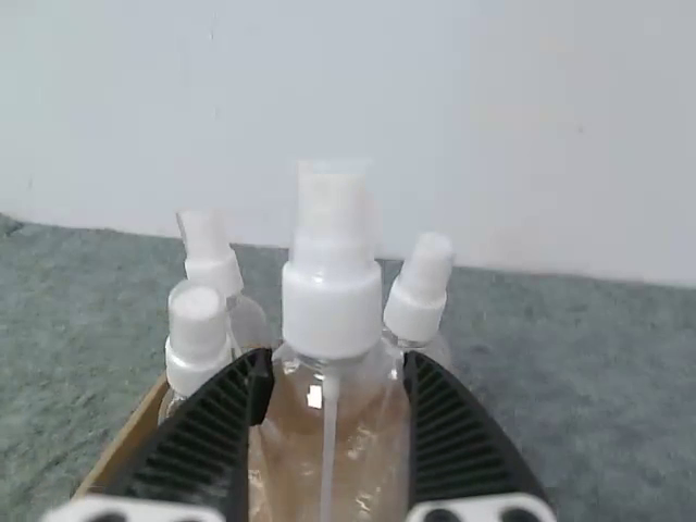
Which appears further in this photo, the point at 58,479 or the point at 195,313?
the point at 58,479

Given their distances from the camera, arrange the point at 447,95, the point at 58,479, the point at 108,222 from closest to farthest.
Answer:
the point at 58,479, the point at 447,95, the point at 108,222

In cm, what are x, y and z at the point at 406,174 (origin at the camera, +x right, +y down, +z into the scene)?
(3.9, -7.1, 39.6)

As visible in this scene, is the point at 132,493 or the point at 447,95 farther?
the point at 447,95

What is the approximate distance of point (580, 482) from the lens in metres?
0.270

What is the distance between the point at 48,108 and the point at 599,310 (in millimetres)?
482

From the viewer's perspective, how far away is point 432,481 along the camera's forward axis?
8.6 centimetres

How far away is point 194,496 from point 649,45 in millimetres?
367

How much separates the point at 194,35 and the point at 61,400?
268 mm

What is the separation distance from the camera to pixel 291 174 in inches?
16.27

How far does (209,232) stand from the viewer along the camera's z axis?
21.1 cm

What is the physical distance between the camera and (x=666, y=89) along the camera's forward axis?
330 millimetres

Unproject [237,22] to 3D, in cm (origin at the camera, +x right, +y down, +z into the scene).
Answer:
(-8.6, -17.1, 35.2)

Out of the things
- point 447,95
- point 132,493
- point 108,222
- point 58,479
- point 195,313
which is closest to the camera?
point 132,493

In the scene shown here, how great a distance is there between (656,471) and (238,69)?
379 millimetres

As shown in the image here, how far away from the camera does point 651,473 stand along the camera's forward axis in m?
0.273

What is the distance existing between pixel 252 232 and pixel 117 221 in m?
0.135

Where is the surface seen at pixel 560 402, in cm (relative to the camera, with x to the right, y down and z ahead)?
(12.9, 9.0, 31.4)

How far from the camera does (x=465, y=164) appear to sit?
1.258 feet

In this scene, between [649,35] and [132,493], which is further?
[649,35]

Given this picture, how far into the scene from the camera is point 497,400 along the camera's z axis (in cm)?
31.6

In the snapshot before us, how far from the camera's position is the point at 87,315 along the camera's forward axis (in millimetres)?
378

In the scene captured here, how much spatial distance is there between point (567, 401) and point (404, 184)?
0.658 ft
